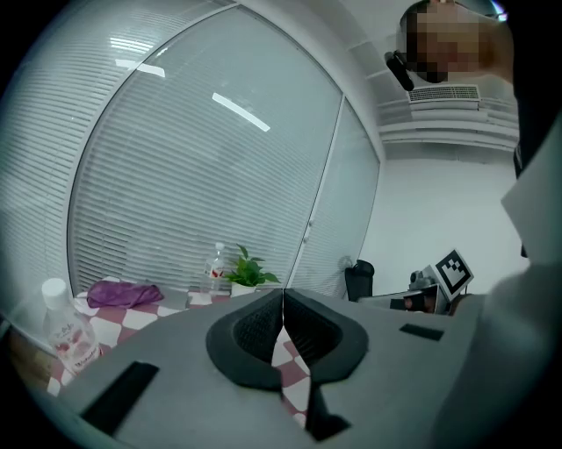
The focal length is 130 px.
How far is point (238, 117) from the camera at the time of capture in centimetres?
47.1

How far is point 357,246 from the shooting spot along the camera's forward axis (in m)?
1.44

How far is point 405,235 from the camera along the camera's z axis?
3.980 ft

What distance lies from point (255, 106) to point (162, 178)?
0.51 m

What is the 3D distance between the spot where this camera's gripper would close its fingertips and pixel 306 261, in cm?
82.4

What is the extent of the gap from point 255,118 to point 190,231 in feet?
1.88

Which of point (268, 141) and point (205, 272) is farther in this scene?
point (268, 141)

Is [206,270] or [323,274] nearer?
[206,270]

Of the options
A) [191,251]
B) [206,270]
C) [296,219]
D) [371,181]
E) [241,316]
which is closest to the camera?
[241,316]

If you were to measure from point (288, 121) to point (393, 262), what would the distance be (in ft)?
5.68

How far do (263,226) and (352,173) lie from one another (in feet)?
3.29

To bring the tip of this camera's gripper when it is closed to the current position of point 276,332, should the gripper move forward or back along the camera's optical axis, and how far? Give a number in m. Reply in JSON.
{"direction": "back", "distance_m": 0.020}

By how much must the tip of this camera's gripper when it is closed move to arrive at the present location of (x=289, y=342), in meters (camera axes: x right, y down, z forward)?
(0.017, 0.336, 0.235)

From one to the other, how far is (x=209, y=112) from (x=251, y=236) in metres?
0.57

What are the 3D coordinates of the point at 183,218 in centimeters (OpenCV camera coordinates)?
(-37.0, -1.8, 43.6)

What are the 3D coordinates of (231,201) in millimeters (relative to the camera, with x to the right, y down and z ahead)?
(-213, -94, 536)

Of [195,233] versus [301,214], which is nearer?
[195,233]

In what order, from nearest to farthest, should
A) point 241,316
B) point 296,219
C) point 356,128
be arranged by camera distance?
1. point 241,316
2. point 296,219
3. point 356,128

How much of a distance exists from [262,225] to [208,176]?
12.82 inches

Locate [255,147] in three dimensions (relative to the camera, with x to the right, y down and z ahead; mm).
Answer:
(-117, -346, 551)

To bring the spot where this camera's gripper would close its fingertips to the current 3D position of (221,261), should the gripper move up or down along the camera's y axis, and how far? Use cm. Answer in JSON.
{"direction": "down", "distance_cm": 9.0}

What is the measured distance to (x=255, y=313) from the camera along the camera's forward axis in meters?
0.07

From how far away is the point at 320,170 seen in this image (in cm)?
82.1

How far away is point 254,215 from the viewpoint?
1.999 feet

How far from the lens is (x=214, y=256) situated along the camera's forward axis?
443 millimetres

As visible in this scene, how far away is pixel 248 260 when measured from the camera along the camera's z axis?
2.026ft

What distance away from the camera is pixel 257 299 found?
0.283 feet
